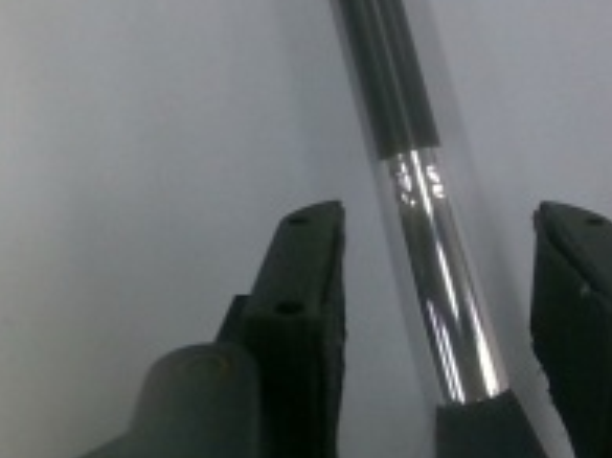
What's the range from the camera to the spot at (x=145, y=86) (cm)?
14.0 centimeters.

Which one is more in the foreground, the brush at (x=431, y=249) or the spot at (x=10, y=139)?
The brush at (x=431, y=249).

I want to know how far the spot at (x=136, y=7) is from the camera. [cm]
14.1 centimeters.

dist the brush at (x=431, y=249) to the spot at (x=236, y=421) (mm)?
67 millimeters.

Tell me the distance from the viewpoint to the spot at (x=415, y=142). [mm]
121 millimeters.

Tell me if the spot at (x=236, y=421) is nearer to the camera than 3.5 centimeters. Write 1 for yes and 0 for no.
0

